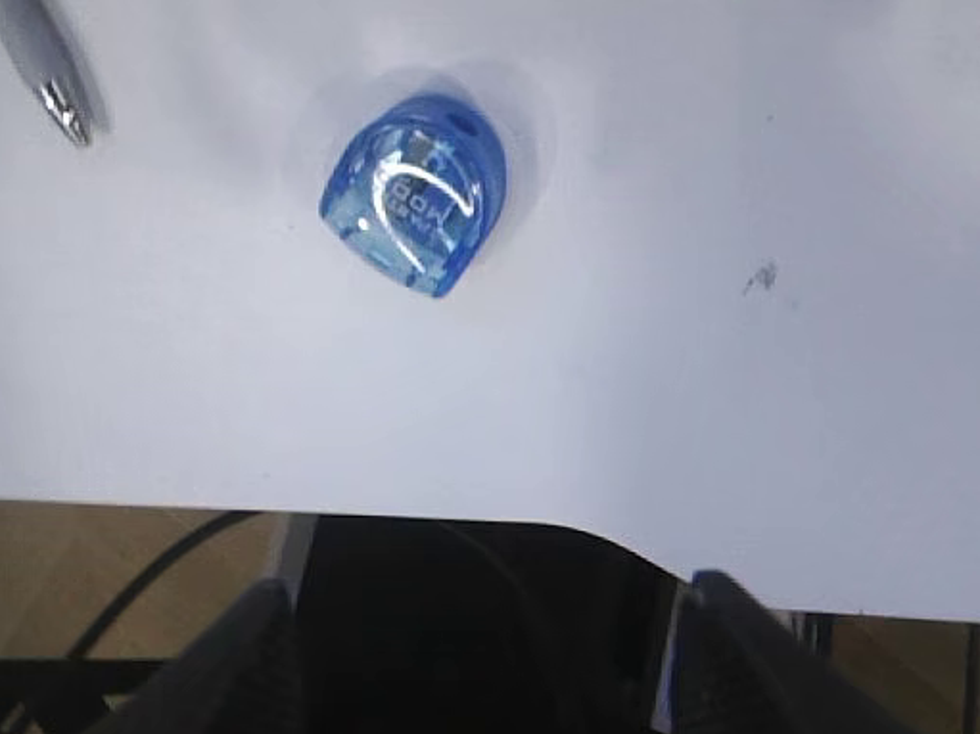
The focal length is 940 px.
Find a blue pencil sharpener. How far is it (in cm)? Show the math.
Position in the image: (415, 192)
Edges: (370, 261), (471, 110)
Apparent size = sqrt((471 - 370)^2 + (261 - 110)^2) = 182 px
True size ≈ 4.0 cm
Distance = focal length * true size / apparent size = 940 * 4.0 / 182 = 20.7 cm
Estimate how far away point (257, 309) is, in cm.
25.3
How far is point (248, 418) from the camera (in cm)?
27.3
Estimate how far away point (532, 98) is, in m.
0.21
